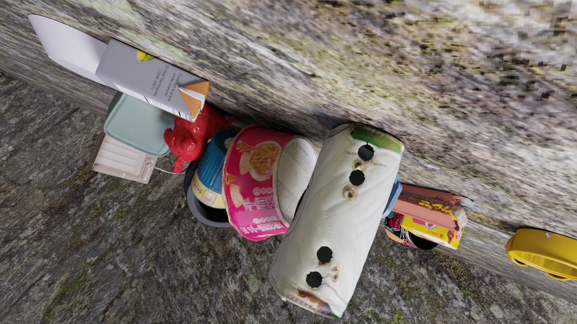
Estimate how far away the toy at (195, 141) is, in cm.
67.5
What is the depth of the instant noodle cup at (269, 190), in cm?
61.3
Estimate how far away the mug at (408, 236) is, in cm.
88.8
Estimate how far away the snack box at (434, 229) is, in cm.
74.6
